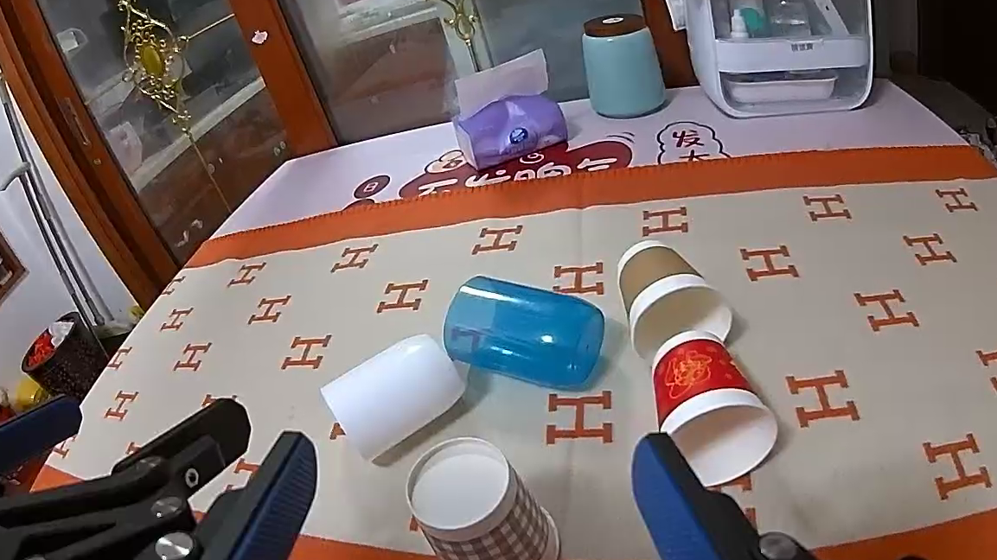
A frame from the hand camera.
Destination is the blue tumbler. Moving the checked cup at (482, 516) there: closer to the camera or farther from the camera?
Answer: Farther.
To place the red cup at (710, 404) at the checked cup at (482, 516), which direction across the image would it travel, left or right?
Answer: Left.
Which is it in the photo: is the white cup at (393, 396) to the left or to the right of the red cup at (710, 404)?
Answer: Left.
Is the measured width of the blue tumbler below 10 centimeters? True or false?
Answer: True.
